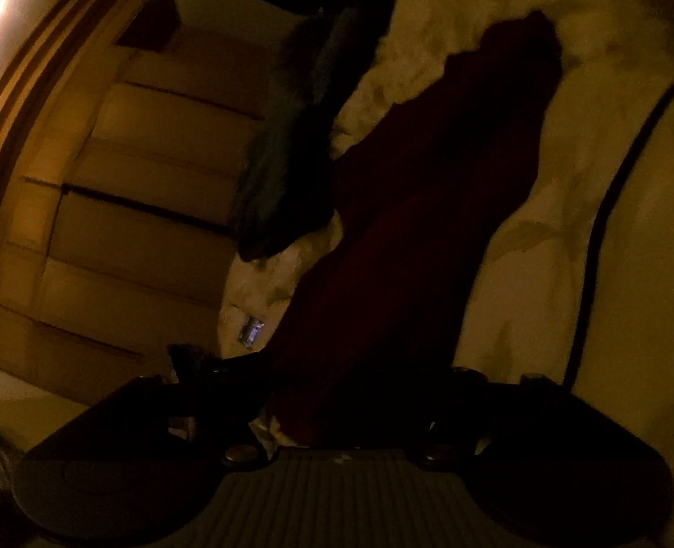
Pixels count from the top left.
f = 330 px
<question>Measure the straight-line distance from the spot at [121, 133] to the spot at [66, 165].
[A] 0.25 metres
[B] 0.41 metres</question>
<answer>B</answer>
<question>Which is the closer of the two, the spot at [265, 147] or the spot at [191, 0]?
[A] the spot at [265, 147]
[B] the spot at [191, 0]</question>
<answer>A</answer>
<question>How far back from the lens is the spot at [167, 270]?
[A] 2.82 metres
[B] 1.71 metres
[C] 1.03 metres</question>
<answer>B</answer>
